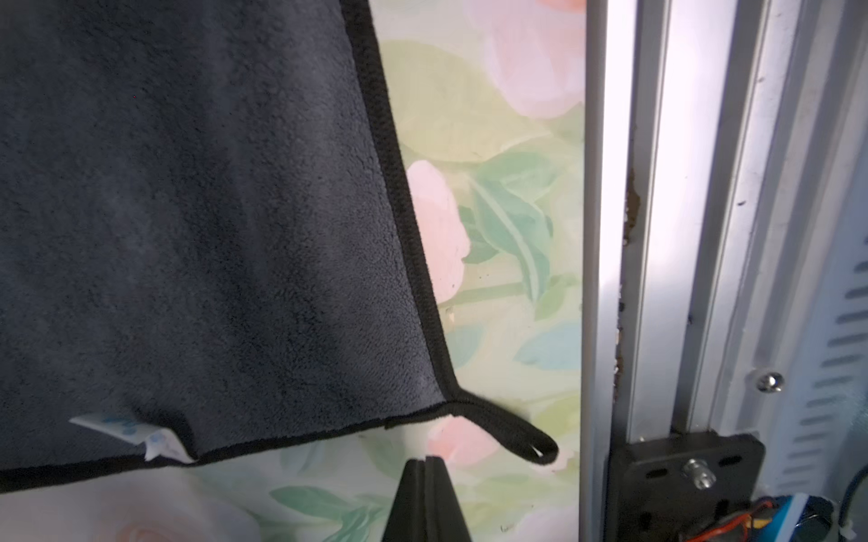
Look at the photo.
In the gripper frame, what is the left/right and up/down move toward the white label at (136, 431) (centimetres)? Shift 13.4 centimetres left and 3.2 centimetres down.
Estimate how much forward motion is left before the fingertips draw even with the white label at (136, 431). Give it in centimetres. 3.3 centimetres ahead.
